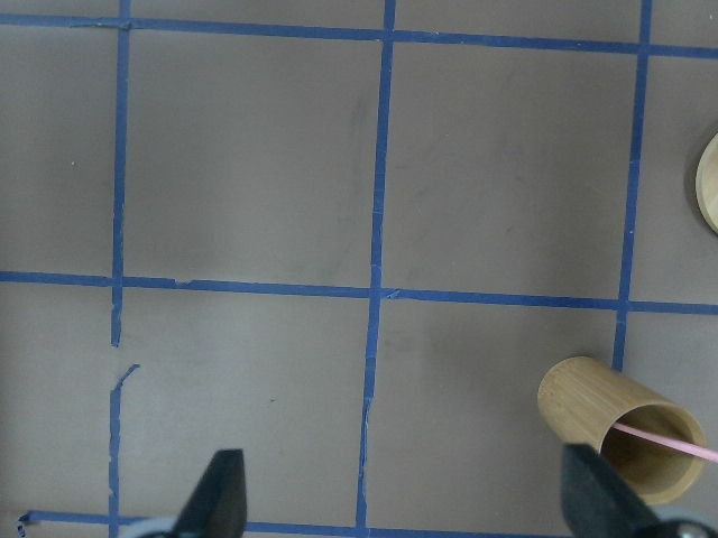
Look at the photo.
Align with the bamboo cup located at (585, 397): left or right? Right.
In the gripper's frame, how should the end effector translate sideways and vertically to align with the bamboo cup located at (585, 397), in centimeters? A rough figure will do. Shift 17 centimeters to the right and 7 centimeters down.
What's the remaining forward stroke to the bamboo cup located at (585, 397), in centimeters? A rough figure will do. 26 centimeters in the pointing direction.
